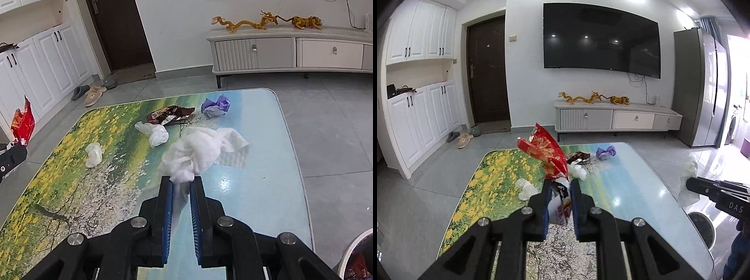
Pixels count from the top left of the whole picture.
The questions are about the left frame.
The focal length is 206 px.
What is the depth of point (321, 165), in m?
0.77
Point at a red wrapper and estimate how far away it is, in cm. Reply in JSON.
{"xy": [23, 123], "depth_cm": 18.2}
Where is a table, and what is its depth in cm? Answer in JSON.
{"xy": [253, 198], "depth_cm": 26.4}
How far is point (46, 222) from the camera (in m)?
0.30
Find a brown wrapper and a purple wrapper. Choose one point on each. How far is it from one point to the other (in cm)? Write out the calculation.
Brown wrapper: at (169, 114), depth ≈ 45.2 cm
Purple wrapper: at (216, 105), depth ≈ 42.2 cm
Gap in the image plane ≈ 10.1 cm
Depth gap = 45.2 − 42.2 = 3.0 cm
Straight-line distance = √(gap in the image plane² + depth gap²) = √(10.1² + 3.0²) = 10.5 cm
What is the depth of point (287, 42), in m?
1.20
